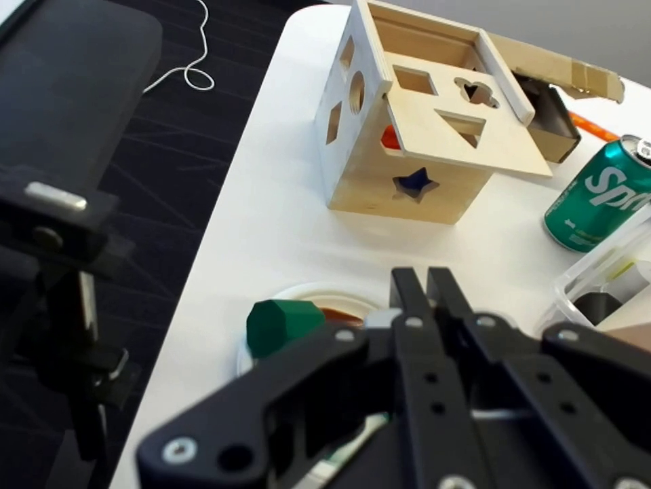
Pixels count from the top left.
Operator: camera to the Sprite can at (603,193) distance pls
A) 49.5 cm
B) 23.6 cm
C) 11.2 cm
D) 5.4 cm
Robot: A
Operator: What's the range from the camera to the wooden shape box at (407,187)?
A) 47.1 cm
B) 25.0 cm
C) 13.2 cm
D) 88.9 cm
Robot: A
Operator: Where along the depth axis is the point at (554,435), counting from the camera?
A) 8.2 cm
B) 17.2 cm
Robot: A
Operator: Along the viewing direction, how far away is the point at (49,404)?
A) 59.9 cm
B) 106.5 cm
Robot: B
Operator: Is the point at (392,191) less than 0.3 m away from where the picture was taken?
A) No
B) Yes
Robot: A
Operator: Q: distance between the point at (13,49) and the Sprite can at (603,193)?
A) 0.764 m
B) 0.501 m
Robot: B
